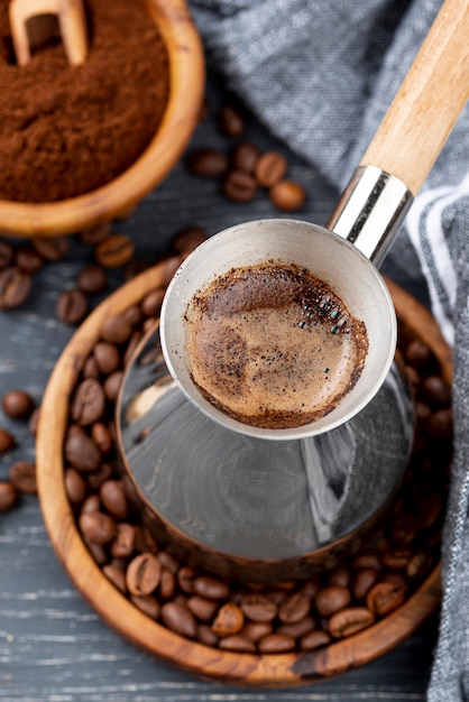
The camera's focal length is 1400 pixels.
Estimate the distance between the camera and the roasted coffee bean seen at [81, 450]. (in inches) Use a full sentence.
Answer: The distance from the camera to the roasted coffee bean seen at [81, 450] comes out to 17.6 in.
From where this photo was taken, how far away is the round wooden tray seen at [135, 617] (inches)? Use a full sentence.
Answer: The distance from the camera to the round wooden tray seen at [135, 617] comes out to 17.0 in.
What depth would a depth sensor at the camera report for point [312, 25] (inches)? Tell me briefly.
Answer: In camera coordinates, point [312, 25] has a depth of 19.2 in.
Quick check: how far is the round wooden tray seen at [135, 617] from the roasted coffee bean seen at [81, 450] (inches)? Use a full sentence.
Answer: The segment joining the round wooden tray seen at [135, 617] and the roasted coffee bean seen at [81, 450] has a length of 2.2 in.
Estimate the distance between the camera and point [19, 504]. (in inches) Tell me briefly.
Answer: The photo places point [19, 504] at a depth of 19.3 in.
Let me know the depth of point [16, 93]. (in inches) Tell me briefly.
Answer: Point [16, 93] sits 18.2 in from the camera.
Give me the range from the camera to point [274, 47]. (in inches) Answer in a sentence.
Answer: The distance from the camera to point [274, 47] comes out to 19.5 in.
